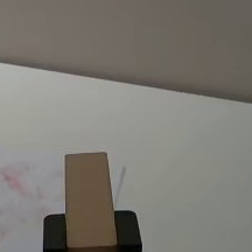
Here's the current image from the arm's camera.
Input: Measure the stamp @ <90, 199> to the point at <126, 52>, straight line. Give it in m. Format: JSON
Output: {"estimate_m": 0.342}
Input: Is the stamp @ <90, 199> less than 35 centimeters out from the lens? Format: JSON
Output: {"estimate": true}
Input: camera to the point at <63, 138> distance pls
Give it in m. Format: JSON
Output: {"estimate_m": 0.417}
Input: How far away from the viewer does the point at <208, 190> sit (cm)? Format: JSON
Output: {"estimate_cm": 36.9}
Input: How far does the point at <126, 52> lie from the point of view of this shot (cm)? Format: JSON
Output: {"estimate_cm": 49.5}
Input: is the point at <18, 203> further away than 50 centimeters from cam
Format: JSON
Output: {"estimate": false}
